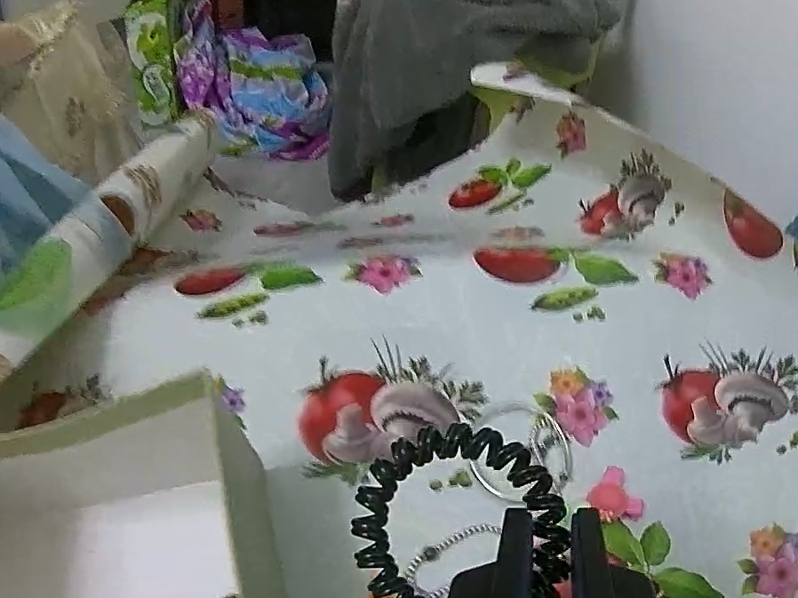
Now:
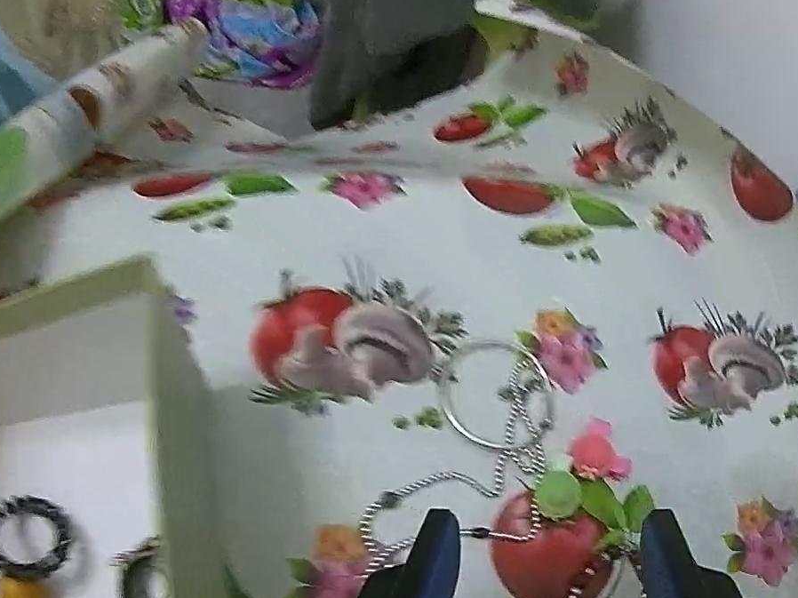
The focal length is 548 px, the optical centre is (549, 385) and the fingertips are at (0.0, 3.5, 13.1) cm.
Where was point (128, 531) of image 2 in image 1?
[206, 593]
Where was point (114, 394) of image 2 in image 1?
[183, 478]
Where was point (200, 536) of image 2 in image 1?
[269, 594]
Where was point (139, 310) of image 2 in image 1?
[201, 412]
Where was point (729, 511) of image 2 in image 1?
[741, 538]
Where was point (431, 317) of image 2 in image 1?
[455, 389]
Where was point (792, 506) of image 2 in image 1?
out of view
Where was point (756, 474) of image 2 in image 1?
[766, 502]
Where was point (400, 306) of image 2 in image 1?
[427, 382]
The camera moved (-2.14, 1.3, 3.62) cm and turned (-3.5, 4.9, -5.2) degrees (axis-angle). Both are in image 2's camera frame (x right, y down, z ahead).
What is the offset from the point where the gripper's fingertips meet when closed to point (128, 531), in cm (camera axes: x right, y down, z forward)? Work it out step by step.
In image 1: (206, 593)
Lens distortion: too large to triangulate
Depth by eye ≈ 19.4 cm
Right of the camera ≈ -19.8 cm
Down from the camera ≈ 6.9 cm
Offset = (right, down, depth) - fingertips = (-19.8, 6.9, 19.4) - (0.0, 3.5, 13.1) = (-19.8, 3.4, 6.3) cm
Between the fingers? no
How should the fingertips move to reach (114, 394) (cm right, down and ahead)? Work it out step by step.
In image 1: (183, 478)
Lens distortion: too large to triangulate
Depth by eye ≈ 20.6 cm
Right of the camera ≈ -21.4 cm
Down from the camera ≈ 0.5 cm
Offset = (right, down, depth) - fingertips = (-21.4, 0.5, 20.6) - (0.0, 3.5, 13.1) = (-21.4, -3.0, 7.5) cm
Between the fingers? no
